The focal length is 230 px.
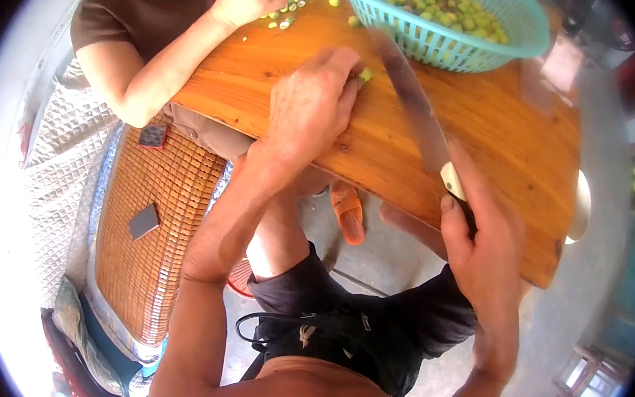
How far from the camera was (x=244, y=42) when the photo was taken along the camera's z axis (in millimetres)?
282

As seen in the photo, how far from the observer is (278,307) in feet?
1.303

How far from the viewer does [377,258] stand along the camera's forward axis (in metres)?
0.852

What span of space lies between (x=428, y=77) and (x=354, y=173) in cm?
15.5

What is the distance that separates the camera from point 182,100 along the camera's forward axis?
0.292 meters

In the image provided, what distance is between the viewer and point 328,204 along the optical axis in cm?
89.0

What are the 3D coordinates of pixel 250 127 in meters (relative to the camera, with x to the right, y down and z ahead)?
(-0.080, -0.084, 0.258)

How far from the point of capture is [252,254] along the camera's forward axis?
37.5 centimetres

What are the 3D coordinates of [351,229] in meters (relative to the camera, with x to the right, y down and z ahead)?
(0.128, 0.118, 0.860)

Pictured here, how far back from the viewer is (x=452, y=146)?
16.5cm

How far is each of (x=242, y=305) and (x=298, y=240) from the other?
773 mm

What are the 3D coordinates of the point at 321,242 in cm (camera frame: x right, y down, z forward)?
(1.6, 17.7, 90.4)

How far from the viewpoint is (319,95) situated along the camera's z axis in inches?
7.07

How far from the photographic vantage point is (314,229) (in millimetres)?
920

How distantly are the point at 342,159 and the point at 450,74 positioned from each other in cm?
18.3
